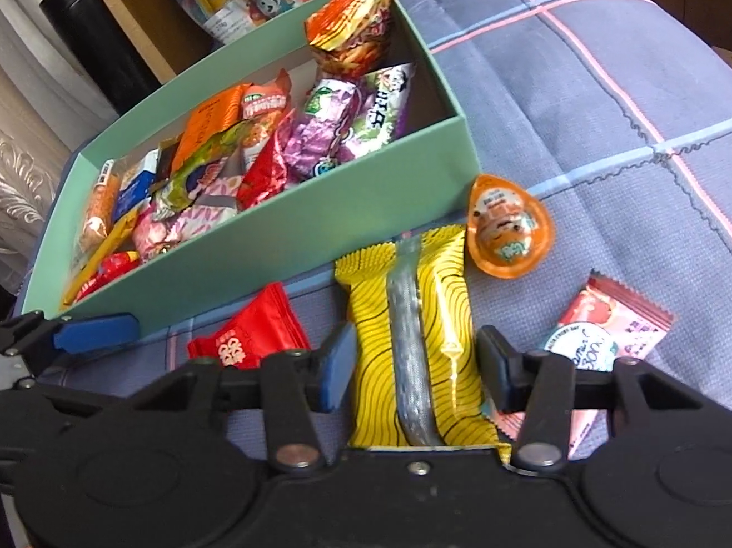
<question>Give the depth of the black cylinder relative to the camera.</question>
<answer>294 mm</answer>
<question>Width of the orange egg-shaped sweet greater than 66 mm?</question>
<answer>no</answer>
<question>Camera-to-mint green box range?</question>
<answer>188 mm</answer>
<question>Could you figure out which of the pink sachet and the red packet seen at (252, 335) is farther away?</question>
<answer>the red packet</answer>
